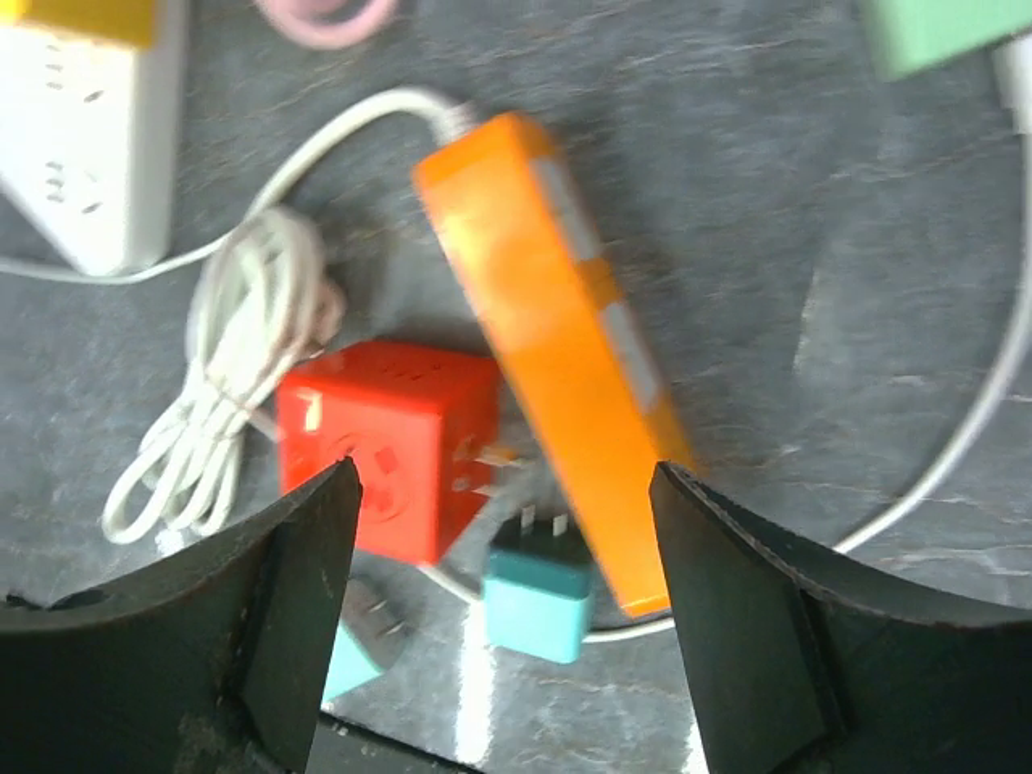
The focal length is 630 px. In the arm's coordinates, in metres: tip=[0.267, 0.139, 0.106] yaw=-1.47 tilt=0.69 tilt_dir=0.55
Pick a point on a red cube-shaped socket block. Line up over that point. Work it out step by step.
Red cube-shaped socket block: at (410, 410)
Going straight down, the gripper lands at: (556, 422)
Gap right in the image: about -0.044 m
Gap up in the image: about 0.002 m
Image right, in the arm's axes = (cos(yaw), sin(yaw)) = (cos(-1.47), sin(-1.47)) = (0.101, -0.995)
Image up, in the arm's axes = (-sin(yaw), cos(yaw)) = (0.995, 0.101)
Move = gap right * image right + gap up * image up = -0.044 * (0.101, -0.995) + 0.002 * (0.995, 0.101) = (-0.002, 0.044) m
Goal = tip + move = (0.267, 0.139) + (-0.002, 0.044) = (0.265, 0.183) m
Distance to move = sqrt((-0.002)^2 + 0.044^2) = 0.044 m
Lined up before the move (within 0.02 m)? 0.044 >= 0.02, so no
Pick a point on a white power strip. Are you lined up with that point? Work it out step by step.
White power strip: at (87, 108)
Going straight down, the gripper lands at: (556, 422)
Gap right in the image: about -0.186 m
Gap up in the image: about 0.101 m
Image right, in the arm's axes = (cos(yaw), sin(yaw)) = (cos(-1.47), sin(-1.47)) = (0.101, -0.995)
Image up, in the arm's axes = (-sin(yaw), cos(yaw)) = (0.995, 0.101)
Move = gap right * image right + gap up * image up = -0.186 * (0.101, -0.995) + 0.101 * (0.995, 0.101) = (0.082, 0.195) m
Goal = tip + move = (0.267, 0.139) + (0.082, 0.195) = (0.349, 0.334) m
Distance to move = sqrt(0.082^2 + 0.195^2) = 0.212 m
Lined up (within 0.02 m)? 0.212 >= 0.02, so no
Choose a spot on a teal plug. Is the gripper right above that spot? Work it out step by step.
Teal plug: at (539, 597)
Going straight down, the gripper lands at: (556, 422)
Gap right in the image: about -0.013 m
Gap up in the image: about -0.078 m
Image right, in the arm's axes = (cos(yaw), sin(yaw)) = (cos(-1.47), sin(-1.47)) = (0.101, -0.995)
Image up, in the arm's axes = (-sin(yaw), cos(yaw)) = (0.995, 0.101)
Move = gap right * image right + gap up * image up = -0.013 * (0.101, -0.995) + (-0.078) * (0.995, 0.101) = (-0.079, 0.005) m
Goal = tip + move = (0.267, 0.139) + (-0.079, 0.005) = (0.188, 0.144) m
Distance to move = sqrt((-0.079)^2 + 0.005^2) = 0.079 m
Lined up (within 0.02 m)? 0.079 >= 0.02, so no
